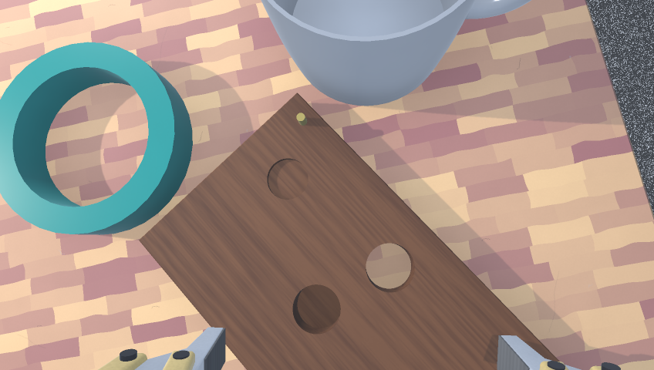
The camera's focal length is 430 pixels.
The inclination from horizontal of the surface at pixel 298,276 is 0 degrees.
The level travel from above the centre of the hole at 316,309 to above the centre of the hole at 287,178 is 0.07 m.
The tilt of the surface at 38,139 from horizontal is 90 degrees.
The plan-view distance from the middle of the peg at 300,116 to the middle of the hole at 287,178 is 0.03 m.
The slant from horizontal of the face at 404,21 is 0 degrees.
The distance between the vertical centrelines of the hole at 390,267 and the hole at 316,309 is 0.04 m.
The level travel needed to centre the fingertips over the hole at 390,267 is 0.03 m.
